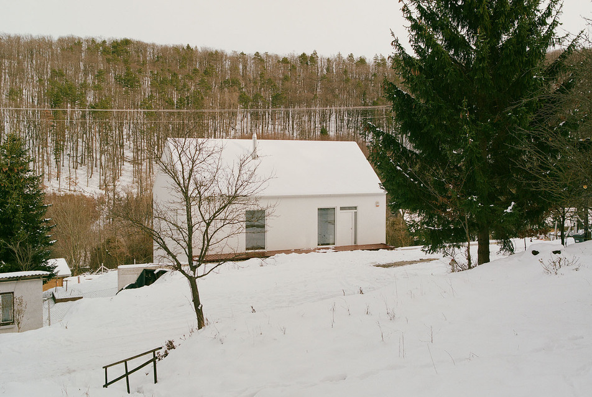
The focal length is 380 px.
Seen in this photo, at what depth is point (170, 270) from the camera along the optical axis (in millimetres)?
15828

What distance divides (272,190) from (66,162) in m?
36.9

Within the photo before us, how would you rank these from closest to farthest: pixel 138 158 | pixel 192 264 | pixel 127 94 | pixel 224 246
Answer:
1. pixel 192 264
2. pixel 224 246
3. pixel 138 158
4. pixel 127 94

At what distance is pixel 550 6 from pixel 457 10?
1.92m

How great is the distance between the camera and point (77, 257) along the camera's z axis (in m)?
26.3

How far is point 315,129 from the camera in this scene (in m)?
51.8

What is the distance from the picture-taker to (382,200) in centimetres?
1888

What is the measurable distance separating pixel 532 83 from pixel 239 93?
48753mm

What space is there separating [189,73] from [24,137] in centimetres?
2426

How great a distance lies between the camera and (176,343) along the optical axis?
26.7 ft

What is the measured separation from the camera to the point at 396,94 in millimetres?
9266

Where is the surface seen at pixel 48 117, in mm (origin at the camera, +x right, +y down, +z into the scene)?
(-29986, -9769, 46000)

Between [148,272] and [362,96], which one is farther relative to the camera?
[362,96]

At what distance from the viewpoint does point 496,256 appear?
1366 cm

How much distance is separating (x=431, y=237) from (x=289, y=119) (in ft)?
146

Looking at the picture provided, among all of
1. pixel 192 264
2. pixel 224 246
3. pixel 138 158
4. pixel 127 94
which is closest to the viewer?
pixel 192 264

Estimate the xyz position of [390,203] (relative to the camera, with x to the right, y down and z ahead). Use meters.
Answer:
(2.49, 0.14, 9.94)

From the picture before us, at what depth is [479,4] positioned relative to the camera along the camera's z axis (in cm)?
854

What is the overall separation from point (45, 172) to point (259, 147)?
3351 centimetres

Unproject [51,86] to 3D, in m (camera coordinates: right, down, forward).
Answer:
(-32.87, -15.11, 51.06)

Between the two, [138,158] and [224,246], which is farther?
[138,158]

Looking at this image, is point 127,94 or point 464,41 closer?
point 464,41

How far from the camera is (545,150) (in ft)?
27.6
